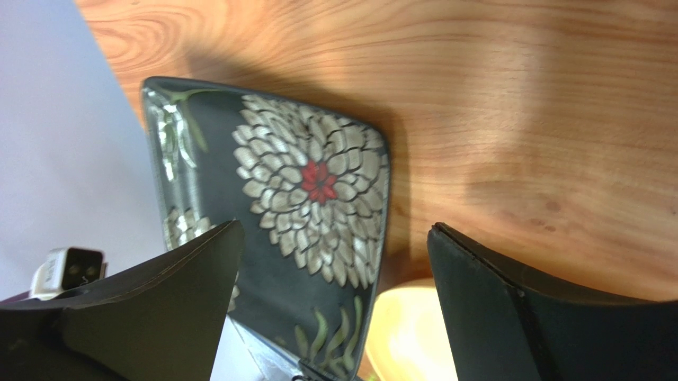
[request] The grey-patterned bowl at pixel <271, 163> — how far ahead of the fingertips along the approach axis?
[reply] 73 mm
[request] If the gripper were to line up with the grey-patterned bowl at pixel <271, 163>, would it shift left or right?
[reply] left
